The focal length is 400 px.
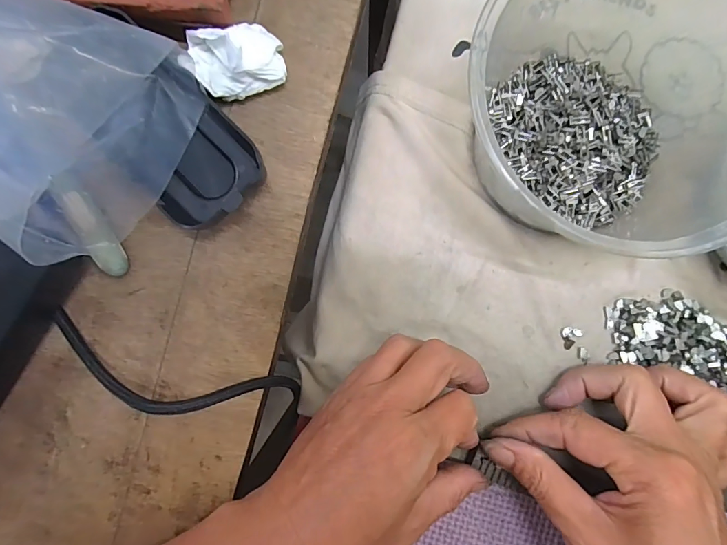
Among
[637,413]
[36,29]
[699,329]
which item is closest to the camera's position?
[36,29]

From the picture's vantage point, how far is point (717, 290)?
22.8 centimetres

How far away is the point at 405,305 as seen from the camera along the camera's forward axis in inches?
9.01

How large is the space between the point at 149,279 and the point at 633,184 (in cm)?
26.5

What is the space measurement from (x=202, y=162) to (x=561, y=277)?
0.660ft

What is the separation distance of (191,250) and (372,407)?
0.120 meters

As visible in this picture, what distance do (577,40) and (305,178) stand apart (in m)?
0.187

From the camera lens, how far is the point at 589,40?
0.792ft

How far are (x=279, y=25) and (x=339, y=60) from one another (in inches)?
1.39

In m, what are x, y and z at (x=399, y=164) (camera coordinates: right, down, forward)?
(0.021, -0.064, 0.238)

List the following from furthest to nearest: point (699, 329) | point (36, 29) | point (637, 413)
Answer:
point (699, 329), point (637, 413), point (36, 29)

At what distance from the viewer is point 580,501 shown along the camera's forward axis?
7.30 inches

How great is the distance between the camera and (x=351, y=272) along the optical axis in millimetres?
236

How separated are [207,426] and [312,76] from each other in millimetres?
187

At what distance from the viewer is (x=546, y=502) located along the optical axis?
0.625ft

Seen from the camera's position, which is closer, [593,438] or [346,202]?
[593,438]

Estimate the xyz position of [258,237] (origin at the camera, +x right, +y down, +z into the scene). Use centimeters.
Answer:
(-5.4, -1.8, 20.7)

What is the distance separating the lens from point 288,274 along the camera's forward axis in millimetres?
206

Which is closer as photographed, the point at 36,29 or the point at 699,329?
the point at 36,29

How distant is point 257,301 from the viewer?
20.5 cm

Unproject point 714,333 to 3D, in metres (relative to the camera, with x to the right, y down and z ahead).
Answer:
(0.193, 0.034, 0.221)

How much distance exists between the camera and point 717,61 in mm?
239
